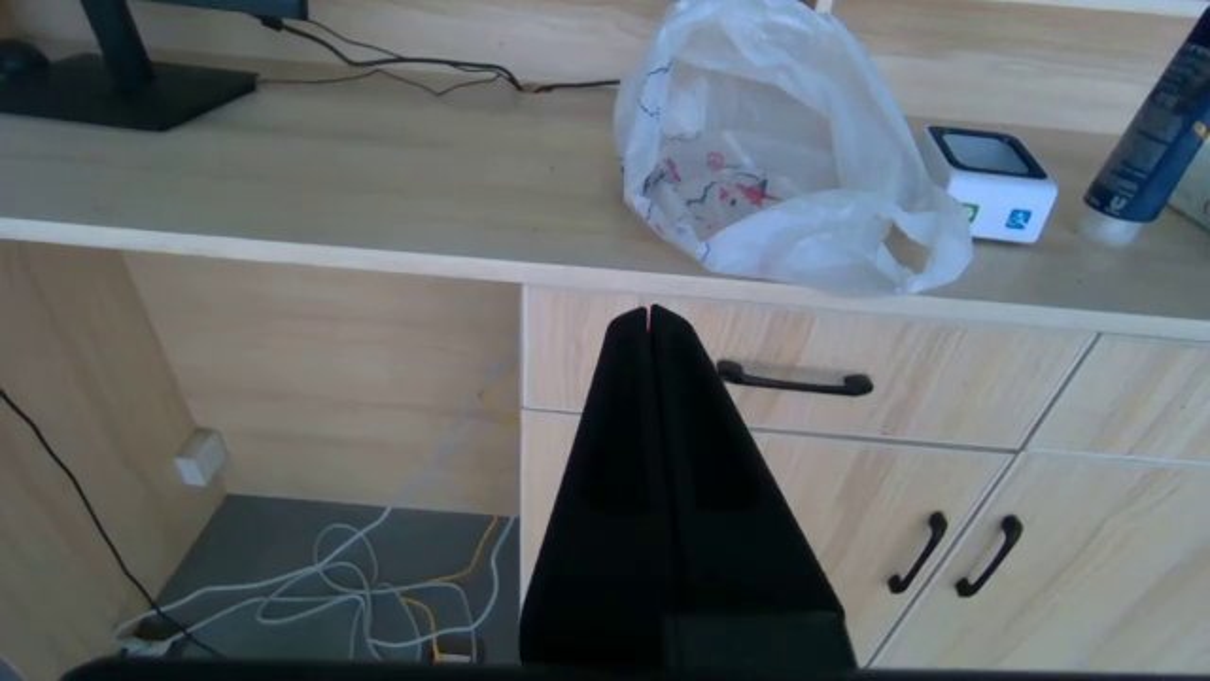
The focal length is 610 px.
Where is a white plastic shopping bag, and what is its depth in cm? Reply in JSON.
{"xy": [776, 142], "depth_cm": 63.2}
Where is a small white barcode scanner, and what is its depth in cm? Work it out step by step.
Location: (993, 178)
Endpoints: (948, 127), (1037, 238)
Size in the image = √((1037 − 948)² + (238 − 127)²) = 142 px
True size ≈ 13.3 cm
Depth = focal length × true size ÷ size in the image = 610 × 13.3 ÷ 142 = 57.1 cm
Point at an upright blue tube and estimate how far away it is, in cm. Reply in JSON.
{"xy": [1144, 142], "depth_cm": 52.2}
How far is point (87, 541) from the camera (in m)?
1.026
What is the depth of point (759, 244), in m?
0.451
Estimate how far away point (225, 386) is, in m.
1.223
